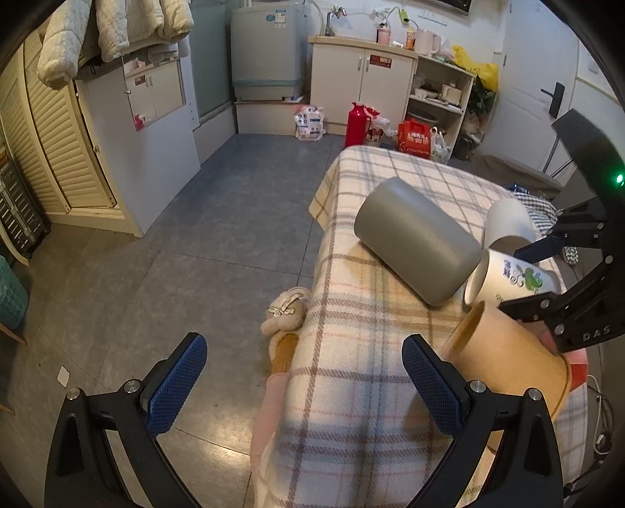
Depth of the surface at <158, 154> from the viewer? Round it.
about 0.90 m
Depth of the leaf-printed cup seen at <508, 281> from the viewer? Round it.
about 0.14 m
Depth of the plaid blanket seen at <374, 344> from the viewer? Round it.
about 0.17 m
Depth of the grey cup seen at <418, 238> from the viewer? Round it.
about 0.16 m
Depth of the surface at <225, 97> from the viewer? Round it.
about 1.37 m
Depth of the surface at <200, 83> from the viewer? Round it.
about 1.05 m
